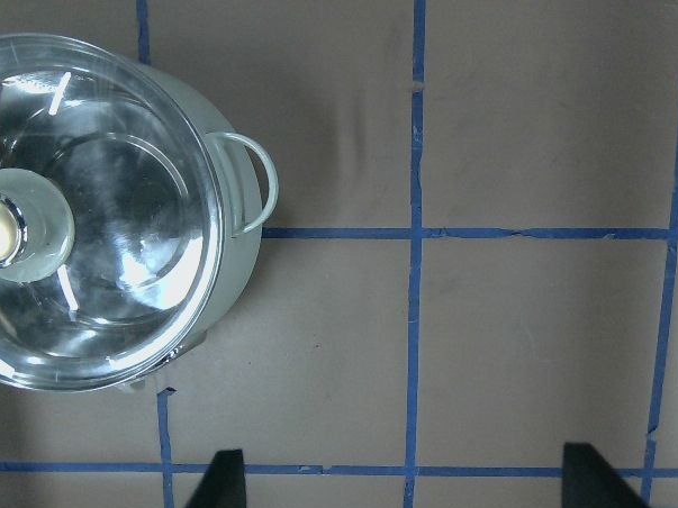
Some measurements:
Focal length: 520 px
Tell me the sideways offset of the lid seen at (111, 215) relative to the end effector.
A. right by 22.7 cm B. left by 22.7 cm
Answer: B.
